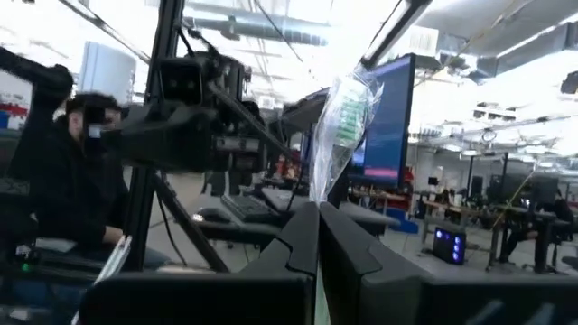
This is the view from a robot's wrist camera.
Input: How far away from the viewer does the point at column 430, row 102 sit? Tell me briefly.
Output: I'd say 4.66 metres.
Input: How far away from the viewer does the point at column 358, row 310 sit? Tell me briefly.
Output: I'd say 0.06 metres.
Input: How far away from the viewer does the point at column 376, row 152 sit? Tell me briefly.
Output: I'd say 0.98 metres.
